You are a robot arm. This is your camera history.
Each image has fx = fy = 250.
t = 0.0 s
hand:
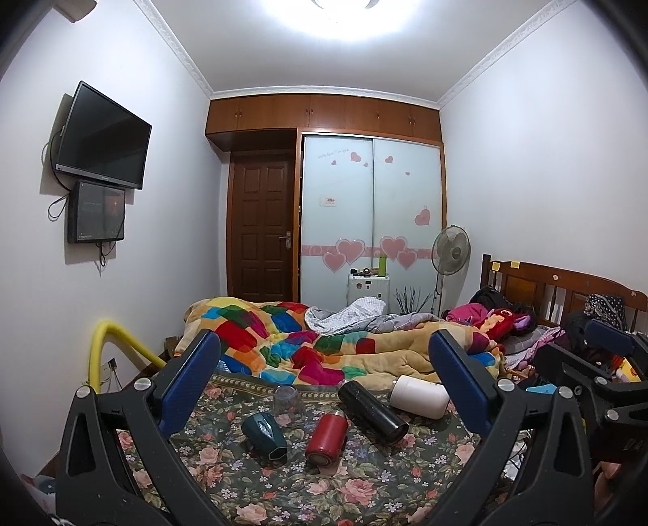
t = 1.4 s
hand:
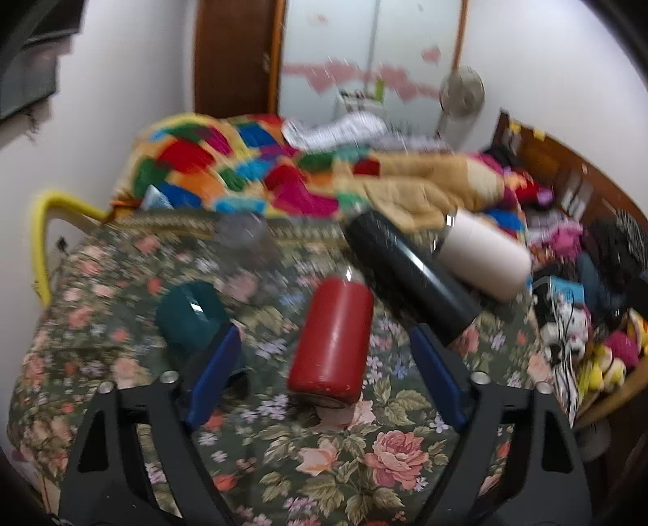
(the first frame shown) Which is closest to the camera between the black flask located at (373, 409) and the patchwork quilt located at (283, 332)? black flask
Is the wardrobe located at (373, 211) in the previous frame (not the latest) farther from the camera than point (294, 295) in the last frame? Yes
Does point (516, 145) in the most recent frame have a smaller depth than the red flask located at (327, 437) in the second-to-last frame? No
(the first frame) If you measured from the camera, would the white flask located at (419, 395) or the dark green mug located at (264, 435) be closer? dark green mug
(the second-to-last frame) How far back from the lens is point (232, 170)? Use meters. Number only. 2.75
